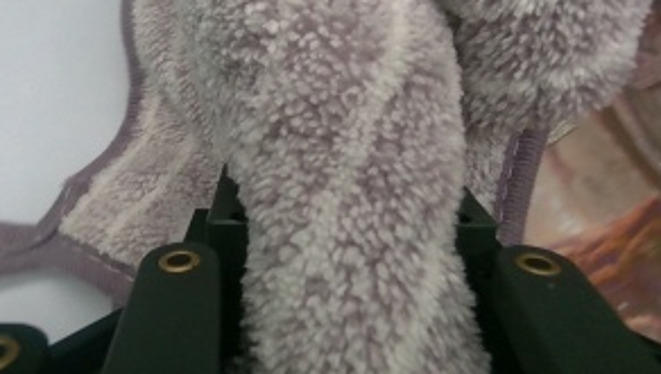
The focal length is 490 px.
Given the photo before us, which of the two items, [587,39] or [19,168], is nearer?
[587,39]

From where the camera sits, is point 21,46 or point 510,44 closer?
point 510,44

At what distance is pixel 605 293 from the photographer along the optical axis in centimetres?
10.9

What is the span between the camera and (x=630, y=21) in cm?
8.3

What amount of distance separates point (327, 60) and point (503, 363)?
48 millimetres

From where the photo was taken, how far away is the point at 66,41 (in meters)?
0.149

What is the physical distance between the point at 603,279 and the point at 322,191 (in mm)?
73

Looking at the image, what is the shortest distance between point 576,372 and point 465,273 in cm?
2.4

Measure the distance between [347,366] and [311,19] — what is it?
0.049 meters

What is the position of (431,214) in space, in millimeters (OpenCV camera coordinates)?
(14, 4, 70)

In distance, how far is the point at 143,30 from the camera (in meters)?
0.118

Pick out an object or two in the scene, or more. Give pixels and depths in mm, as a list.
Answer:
- cloth (345, 112): 71 mm

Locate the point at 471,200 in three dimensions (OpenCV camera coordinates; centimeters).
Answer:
(2.3, 0.2, 8.4)

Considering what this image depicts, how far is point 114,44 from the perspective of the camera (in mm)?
148

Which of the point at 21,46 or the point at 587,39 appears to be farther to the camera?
the point at 21,46

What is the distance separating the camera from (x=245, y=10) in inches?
2.86

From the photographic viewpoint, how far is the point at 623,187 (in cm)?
11.9

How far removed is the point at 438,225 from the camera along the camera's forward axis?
0.071 metres
